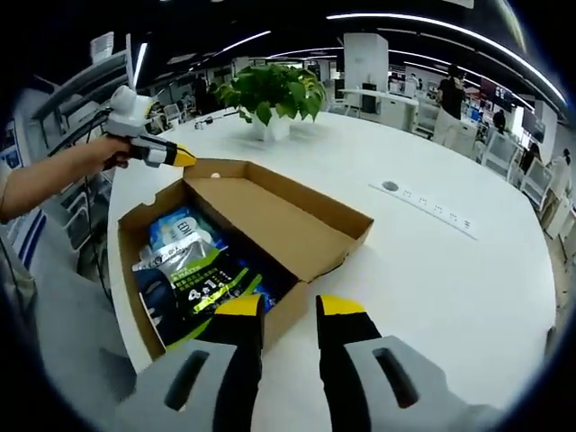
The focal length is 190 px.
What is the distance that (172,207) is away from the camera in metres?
0.311

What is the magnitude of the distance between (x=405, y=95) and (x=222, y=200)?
18.025 feet

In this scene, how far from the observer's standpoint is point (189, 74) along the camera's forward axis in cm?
434.2

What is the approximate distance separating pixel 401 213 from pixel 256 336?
35.4cm

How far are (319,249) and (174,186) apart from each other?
0.273m

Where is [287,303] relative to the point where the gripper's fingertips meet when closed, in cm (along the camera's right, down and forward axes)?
(-1.3, 1.9, 1.6)

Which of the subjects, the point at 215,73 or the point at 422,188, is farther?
the point at 215,73

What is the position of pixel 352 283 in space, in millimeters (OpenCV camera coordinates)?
(85, 96, 233)

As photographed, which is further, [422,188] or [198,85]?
[198,85]

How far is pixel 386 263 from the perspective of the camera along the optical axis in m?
0.250

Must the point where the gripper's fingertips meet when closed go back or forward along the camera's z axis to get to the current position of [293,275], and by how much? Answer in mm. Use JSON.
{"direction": "forward", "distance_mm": 29}

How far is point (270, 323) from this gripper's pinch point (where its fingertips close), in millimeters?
46

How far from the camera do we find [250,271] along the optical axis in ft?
0.618

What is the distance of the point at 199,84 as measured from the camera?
14.496 ft

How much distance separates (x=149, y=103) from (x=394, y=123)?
3.115 m

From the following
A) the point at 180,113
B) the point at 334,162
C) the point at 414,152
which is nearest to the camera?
the point at 334,162

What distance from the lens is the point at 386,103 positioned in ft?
7.583

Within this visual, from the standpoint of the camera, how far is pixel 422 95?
335.6 centimetres

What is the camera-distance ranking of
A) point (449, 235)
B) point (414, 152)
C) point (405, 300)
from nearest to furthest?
point (405, 300) < point (449, 235) < point (414, 152)

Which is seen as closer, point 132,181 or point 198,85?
point 132,181

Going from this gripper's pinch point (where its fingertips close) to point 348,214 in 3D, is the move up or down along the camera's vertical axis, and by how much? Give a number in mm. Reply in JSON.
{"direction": "up", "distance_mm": 52}

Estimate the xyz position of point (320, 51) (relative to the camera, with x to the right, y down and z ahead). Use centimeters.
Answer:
(99.8, -506.1, 430.9)

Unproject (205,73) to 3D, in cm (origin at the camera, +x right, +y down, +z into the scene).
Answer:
(-275.0, -459.9, 456.2)

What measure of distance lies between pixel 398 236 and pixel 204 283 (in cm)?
29.8

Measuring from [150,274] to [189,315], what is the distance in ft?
0.305

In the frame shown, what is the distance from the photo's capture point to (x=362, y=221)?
0.860 ft

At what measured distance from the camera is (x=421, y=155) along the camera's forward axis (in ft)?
1.761
